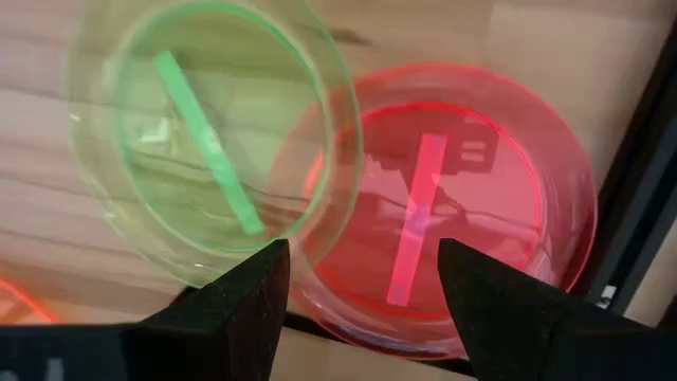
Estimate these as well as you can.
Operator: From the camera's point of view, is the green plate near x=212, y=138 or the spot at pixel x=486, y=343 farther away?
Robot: green plate near x=212, y=138
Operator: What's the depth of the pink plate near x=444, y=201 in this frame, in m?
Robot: 0.177
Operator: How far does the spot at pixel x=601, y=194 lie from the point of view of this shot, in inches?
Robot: 6.4
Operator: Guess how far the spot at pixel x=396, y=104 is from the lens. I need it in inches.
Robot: 6.5
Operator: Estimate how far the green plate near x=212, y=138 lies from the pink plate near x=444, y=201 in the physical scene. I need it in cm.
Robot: 12.8
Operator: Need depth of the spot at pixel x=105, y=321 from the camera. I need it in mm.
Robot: 246
